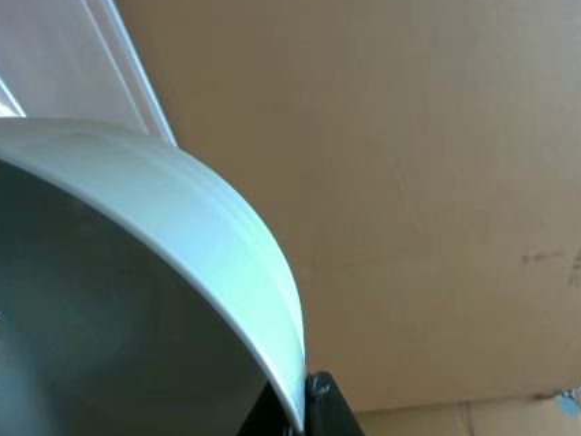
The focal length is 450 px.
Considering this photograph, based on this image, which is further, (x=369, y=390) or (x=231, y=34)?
(x=369, y=390)

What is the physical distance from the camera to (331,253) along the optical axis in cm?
79.8

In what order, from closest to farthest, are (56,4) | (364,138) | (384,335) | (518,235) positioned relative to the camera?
(56,4) < (364,138) < (518,235) < (384,335)

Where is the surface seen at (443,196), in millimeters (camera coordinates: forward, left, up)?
(698, -242, 34)

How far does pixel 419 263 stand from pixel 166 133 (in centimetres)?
58.8

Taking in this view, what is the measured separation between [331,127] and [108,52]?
35.5 centimetres

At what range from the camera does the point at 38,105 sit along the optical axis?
33.6cm

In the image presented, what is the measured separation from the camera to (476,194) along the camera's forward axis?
69.5 centimetres

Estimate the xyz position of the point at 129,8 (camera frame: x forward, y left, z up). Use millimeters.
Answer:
(508, 182, 236)

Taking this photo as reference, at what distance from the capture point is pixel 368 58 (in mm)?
545

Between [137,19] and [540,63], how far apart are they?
0.490 m

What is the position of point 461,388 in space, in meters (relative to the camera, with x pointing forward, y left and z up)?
(1.163, -0.459, -0.458)

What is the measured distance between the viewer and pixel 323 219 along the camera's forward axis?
737 mm

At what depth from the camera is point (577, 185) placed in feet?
2.227

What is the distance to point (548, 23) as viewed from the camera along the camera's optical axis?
0.515 meters

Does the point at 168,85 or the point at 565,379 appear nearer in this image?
the point at 168,85

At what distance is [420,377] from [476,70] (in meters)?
0.827

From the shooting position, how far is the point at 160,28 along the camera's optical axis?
0.524 metres

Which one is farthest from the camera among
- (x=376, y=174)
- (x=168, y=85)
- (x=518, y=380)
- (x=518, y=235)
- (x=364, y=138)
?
(x=518, y=380)

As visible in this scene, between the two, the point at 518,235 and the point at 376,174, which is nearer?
the point at 376,174

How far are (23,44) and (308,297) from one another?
681 millimetres

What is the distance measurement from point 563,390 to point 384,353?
56.6 centimetres

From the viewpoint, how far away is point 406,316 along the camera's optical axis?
0.932 m
